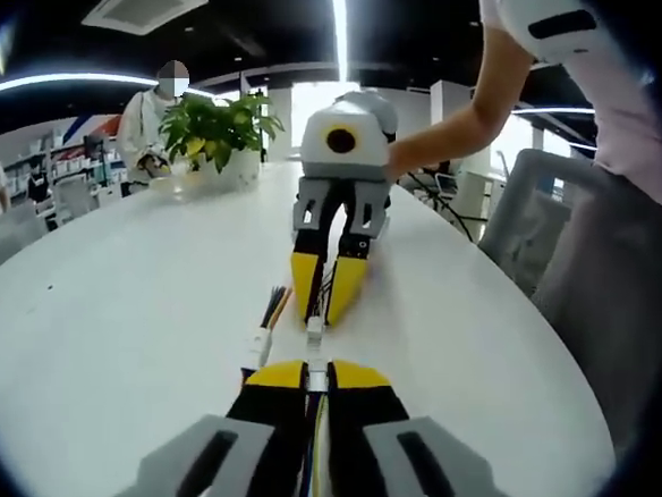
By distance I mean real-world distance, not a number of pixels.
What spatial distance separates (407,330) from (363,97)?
203 millimetres

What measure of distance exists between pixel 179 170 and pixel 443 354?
81.9cm

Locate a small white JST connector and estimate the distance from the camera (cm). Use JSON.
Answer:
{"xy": [319, 365], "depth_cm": 11.3}

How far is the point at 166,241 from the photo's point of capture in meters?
0.305

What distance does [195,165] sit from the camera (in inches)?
23.28

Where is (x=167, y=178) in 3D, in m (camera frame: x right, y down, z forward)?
(-0.463, -0.201, 0.540)

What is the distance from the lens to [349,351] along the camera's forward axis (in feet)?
0.471

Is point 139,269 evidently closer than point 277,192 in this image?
Yes

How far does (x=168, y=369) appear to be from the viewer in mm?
111

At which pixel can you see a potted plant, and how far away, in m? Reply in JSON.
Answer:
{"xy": [215, 136], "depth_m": 0.530}

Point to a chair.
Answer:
[527, 225]

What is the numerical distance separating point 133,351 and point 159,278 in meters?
0.110

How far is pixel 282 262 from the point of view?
25.4 centimetres

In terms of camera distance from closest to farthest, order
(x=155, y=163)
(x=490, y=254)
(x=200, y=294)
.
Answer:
1. (x=200, y=294)
2. (x=490, y=254)
3. (x=155, y=163)

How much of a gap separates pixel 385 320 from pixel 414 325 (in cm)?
2.2

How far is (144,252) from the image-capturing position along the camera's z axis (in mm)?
264

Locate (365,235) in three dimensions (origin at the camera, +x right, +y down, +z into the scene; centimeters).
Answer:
(2.6, -1.0, 18.1)

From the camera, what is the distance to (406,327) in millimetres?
163

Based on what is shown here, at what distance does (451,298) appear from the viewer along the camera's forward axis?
7.62 inches

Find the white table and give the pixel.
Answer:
(108, 309)

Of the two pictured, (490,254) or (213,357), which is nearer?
(213,357)
